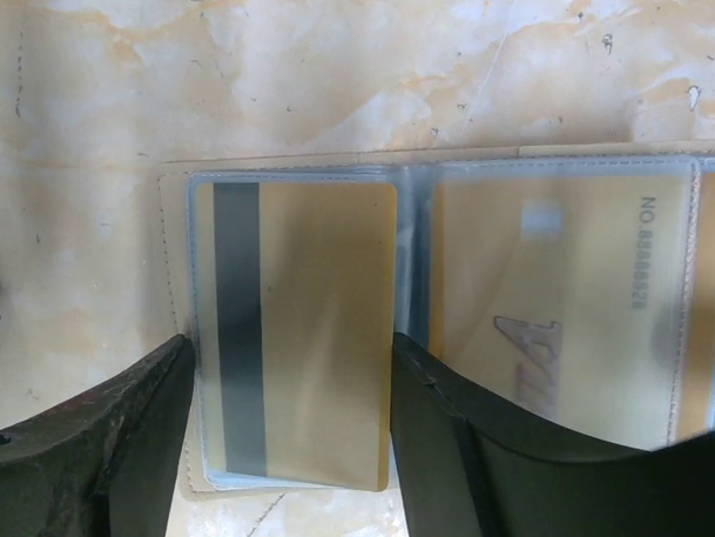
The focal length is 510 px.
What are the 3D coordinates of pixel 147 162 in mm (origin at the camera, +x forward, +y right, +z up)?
(135, -58, 29)

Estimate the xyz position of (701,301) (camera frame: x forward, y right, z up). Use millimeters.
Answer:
(165, 104, -10)

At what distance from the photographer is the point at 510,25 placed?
5.58 inches

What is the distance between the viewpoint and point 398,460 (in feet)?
0.411

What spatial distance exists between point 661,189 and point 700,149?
1.8 centimetres

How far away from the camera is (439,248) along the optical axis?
146 millimetres

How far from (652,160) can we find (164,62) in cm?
13.8

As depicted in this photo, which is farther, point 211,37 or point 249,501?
point 249,501

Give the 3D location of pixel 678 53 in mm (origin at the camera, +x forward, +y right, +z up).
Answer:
(150, 88, 60)

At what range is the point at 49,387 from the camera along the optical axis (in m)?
0.145

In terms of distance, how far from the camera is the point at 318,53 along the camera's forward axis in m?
0.136

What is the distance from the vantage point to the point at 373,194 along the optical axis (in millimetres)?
134

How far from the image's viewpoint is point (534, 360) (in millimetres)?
154

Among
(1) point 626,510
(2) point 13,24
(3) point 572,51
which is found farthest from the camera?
(3) point 572,51

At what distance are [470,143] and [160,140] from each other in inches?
3.41

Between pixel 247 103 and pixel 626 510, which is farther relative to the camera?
pixel 247 103

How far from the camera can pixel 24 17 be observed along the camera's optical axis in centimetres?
12.3

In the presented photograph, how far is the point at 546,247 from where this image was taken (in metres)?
0.148

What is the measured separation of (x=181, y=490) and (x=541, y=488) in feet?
0.448

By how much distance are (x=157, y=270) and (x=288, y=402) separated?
5.3 centimetres

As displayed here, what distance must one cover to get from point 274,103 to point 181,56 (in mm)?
27

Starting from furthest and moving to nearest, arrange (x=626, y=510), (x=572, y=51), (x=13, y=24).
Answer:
(x=572, y=51) → (x=13, y=24) → (x=626, y=510)

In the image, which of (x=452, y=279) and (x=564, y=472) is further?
(x=452, y=279)
